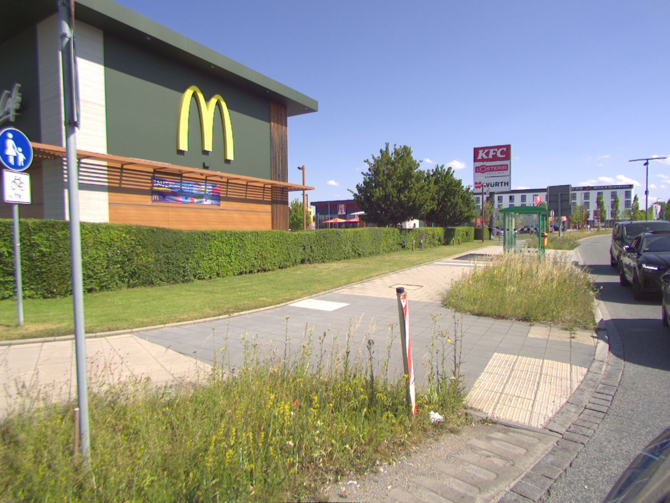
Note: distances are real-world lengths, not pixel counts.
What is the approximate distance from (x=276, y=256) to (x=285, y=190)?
10.9 metres

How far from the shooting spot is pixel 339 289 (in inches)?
432

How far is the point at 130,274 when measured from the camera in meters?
10.6

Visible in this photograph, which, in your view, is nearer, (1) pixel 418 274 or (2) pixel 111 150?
(1) pixel 418 274

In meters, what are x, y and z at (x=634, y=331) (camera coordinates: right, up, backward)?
(5.03, -1.30, -7.19)

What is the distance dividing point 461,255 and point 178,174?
48.3 feet

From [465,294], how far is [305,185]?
17.6m

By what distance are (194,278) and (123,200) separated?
6.62 meters

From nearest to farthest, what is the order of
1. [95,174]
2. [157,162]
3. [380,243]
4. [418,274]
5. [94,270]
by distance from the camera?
1. [94,270]
2. [418,274]
3. [95,174]
4. [157,162]
5. [380,243]

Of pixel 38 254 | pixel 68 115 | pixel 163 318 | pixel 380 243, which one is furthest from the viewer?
pixel 380 243

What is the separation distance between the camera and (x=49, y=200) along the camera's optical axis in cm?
1474

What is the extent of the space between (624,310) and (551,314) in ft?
8.15

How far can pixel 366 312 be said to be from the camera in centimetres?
815

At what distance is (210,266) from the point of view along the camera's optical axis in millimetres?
12414

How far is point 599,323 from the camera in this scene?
24.1 feet

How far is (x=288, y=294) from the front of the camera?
9.82m

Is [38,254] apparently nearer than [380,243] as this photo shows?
Yes

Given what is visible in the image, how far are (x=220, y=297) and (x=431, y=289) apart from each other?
5401mm

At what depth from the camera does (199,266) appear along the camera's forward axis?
12085 millimetres

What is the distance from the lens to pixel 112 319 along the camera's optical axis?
6867mm

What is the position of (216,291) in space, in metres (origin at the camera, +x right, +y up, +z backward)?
(-2.97, -0.95, -10.29)

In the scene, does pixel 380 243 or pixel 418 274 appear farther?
pixel 380 243

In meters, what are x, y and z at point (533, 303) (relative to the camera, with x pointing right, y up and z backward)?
(3.63, -0.91, -7.77)
